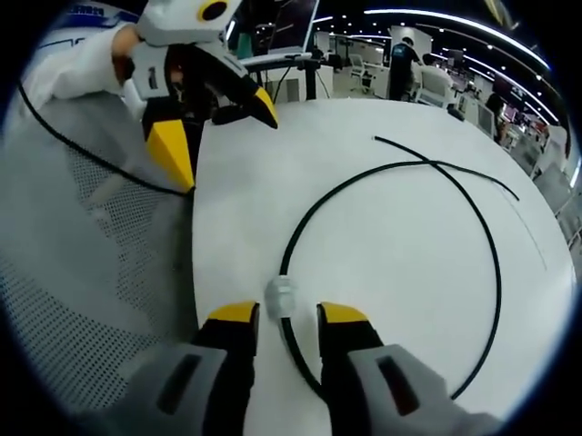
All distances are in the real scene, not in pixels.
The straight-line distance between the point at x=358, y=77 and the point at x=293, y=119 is 164 inches.
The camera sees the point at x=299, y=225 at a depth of 7 inches.
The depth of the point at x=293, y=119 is 15 inches.
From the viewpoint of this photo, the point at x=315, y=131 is 13 inches away.
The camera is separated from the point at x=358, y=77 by 122 inches.
